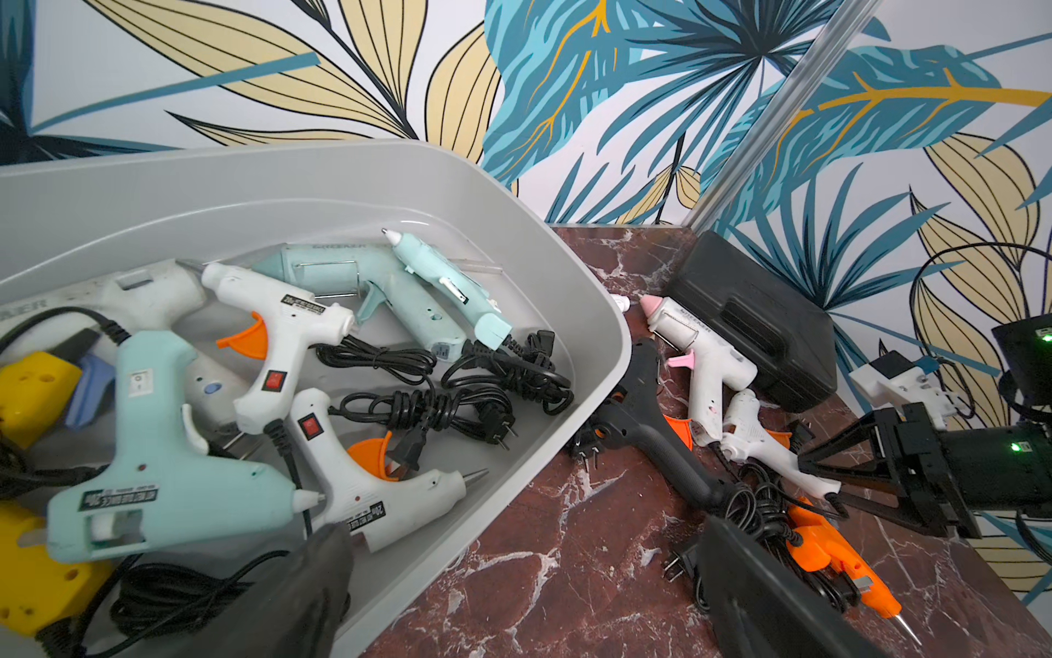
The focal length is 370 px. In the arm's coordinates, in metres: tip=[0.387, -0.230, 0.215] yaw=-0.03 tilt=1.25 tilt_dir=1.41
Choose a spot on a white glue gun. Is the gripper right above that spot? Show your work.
White glue gun: pixel (381, 508)
Going straight down, the gripper lands at: (410, 631)
Gap right in the picture ≈ -0.035 m
Gap up in the picture ≈ 0.056 m
Picture right, in the arm's axes = (cos(yaw), sin(yaw)) = (cos(-0.03), sin(-0.03)) = (1.000, -0.030)
Picture up, in the arm's axes = (-sin(yaw), cos(yaw)) = (0.030, 1.000)
Move = gap right · picture right + gap up · picture up = -0.035 · (1.000, -0.030) + 0.056 · (0.030, 1.000) = (-0.033, 0.057) m
New position = tip + move = (0.387, -0.230) + (-0.033, 0.057) = (0.354, -0.173) m
Length of the move = √((-0.033)² + 0.057²) = 0.066 m
Lined up (within 0.02 m)? 0.066 ≥ 0.02, so no
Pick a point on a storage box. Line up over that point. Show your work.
Storage box: pixel (100, 215)
Going straight down, the gripper lands at: (410, 631)
Gap right in the picture ≈ -0.266 m
Gap up in the picture ≈ 0.201 m
Picture right, in the arm's axes = (cos(yaw), sin(yaw)) = (cos(-0.03), sin(-0.03)) = (1.000, -0.030)
Picture up, in the arm's axes = (-sin(yaw), cos(yaw)) = (0.030, 1.000)
Move = gap right · picture right + gap up · picture up = -0.266 · (1.000, -0.030) + 0.201 · (0.030, 1.000) = (-0.260, 0.209) m
New position = tip + move = (0.387, -0.230) + (-0.260, 0.209) = (0.127, -0.021) m
Length of the move = √((-0.260)² + 0.209²) = 0.334 m
Lined up before moving (within 0.02 m)? 0.334 ≥ 0.02, so no
